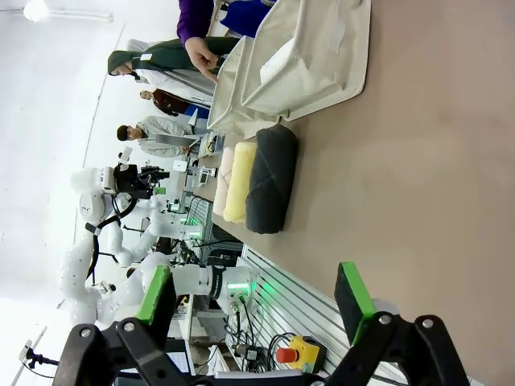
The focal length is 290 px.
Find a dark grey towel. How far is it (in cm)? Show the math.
Location: (272, 174)
Opposite edges: (262, 233), (280, 125)
Size in pixels = sqrt((280 - 262)**2 + (233 - 125)**2) = 109 px
True size ~ 21.9 cm
Depth = focal length * true size / size in pixels = 290 * 21.9 / 109 = 58.3 cm
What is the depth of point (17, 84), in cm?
376.4
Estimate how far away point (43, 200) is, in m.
4.160
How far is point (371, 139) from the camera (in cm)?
39.2
